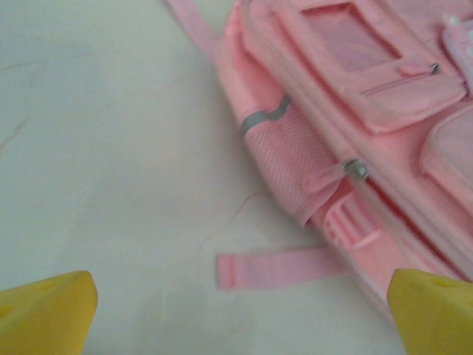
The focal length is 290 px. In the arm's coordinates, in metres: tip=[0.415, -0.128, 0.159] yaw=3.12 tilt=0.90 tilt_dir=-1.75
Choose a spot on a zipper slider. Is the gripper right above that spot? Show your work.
Zipper slider: at (353, 168)
Going straight down, the gripper lands at: (206, 301)
Offset right in the picture ≈ 0.086 m
Offset up in the picture ≈ 0.077 m
Picture right, in the arm's axes = (cos(yaw), sin(yaw)) = (cos(3.12), sin(3.12)) = (-1.000, 0.022)
Picture up, in the arm's axes = (-sin(yaw), cos(yaw)) = (-0.022, -1.000)
Move = offset right × picture right + offset up × picture up = 0.086 × (-1.000, 0.022) + 0.077 × (-0.022, -1.000) = (-0.088, -0.075) m
New position = tip + move = (0.415, -0.128) + (-0.088, -0.075) = (0.327, -0.203) m
Length of the move = √((-0.088)² + (-0.075)²) = 0.116 m
Lined up (within 0.02 m)? 0.116 ≥ 0.02, so no
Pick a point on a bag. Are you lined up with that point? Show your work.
Bag: at (349, 92)
Going straight down, the gripper lands at: (206, 301)
Offset right in the picture ≈ 0.091 m
Offset up in the picture ≈ 0.136 m
Picture right, in the arm's axes = (cos(yaw), sin(yaw)) = (cos(3.12), sin(3.12)) = (-1.000, 0.022)
Picture up, in the arm's axes = (-sin(yaw), cos(yaw)) = (-0.022, -1.000)
Move = offset right × picture right + offset up × picture up = 0.091 × (-1.000, 0.022) + 0.136 × (-0.022, -1.000) = (-0.094, -0.134) m
New position = tip + move = (0.415, -0.128) + (-0.094, -0.134) = (0.321, -0.262) m
Length of the move = √((-0.094)² + (-0.134)²) = 0.164 m
Lined up (within 0.02 m)? 0.164 ≥ 0.02, so no
